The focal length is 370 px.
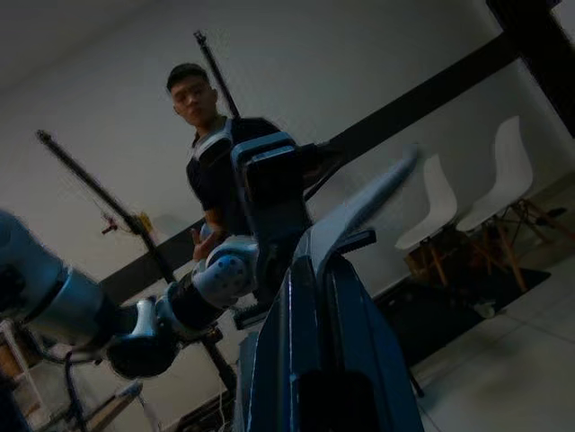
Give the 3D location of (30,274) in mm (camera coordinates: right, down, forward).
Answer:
(-217, 54, 306)

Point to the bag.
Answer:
[367, 202]

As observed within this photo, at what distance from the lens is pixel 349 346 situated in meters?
0.07

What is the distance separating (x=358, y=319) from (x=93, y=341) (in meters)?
0.35

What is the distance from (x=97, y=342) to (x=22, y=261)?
10.2cm

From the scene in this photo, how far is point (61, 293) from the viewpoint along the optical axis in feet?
1.05

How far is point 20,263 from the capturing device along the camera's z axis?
0.30m

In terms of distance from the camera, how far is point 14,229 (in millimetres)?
306

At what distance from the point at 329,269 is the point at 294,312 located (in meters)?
0.02

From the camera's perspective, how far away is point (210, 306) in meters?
0.38

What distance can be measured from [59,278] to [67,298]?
0.77 inches

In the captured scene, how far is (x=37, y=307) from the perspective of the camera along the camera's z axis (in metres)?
0.31

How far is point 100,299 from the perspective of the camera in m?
0.35

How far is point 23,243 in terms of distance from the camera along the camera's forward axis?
12.17 inches

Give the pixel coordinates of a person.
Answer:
(221,162)

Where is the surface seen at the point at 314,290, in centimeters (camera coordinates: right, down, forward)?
(0.6, 1.8, 8.2)
